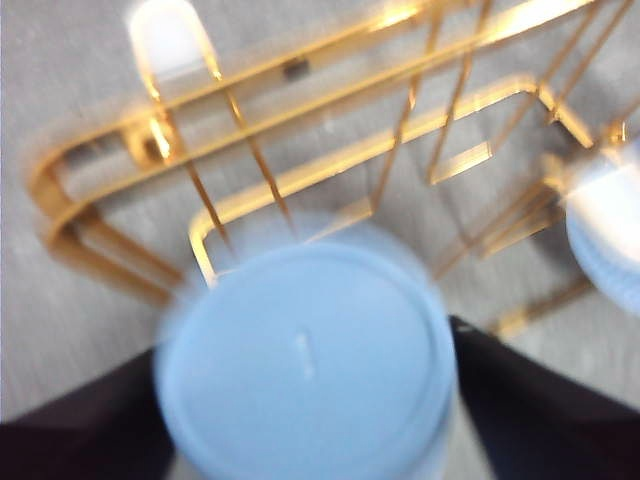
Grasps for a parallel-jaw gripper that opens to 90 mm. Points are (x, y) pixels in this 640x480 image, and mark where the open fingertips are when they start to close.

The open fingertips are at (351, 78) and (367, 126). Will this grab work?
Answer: Yes

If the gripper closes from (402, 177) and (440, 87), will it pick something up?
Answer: No

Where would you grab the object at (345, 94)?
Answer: [[346, 80], [361, 127]]

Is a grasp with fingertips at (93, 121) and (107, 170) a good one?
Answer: Yes

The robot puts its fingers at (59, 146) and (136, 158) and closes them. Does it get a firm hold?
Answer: Yes

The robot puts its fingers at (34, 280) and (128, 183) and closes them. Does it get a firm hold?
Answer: Yes

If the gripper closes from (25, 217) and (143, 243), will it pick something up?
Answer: No

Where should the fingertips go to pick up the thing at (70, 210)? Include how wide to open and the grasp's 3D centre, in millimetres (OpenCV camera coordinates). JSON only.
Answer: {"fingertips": [[35, 232], [92, 180]], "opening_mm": 35, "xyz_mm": [-126, -17, 219]}

